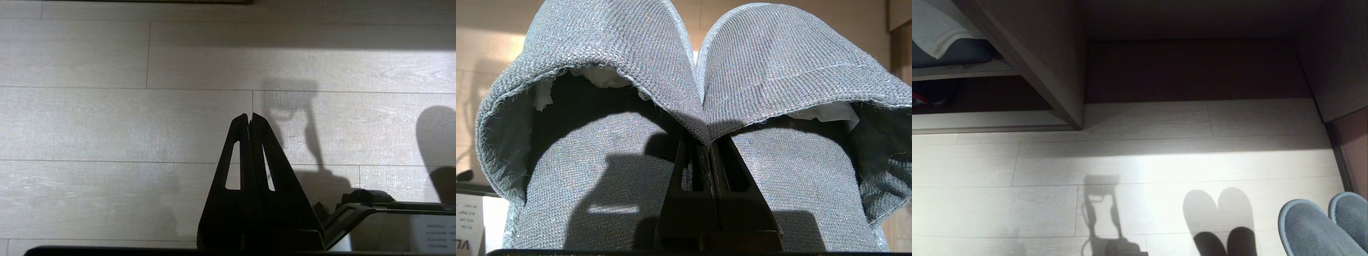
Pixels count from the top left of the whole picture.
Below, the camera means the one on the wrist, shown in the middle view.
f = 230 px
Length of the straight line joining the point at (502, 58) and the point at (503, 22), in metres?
0.107 metres.

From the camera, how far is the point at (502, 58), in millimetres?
616 millimetres.

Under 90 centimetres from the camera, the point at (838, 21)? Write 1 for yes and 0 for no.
1

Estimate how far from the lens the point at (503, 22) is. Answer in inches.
24.8 inches.

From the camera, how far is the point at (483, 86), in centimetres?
60.6 centimetres.

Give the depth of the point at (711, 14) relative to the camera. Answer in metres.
0.652 metres.

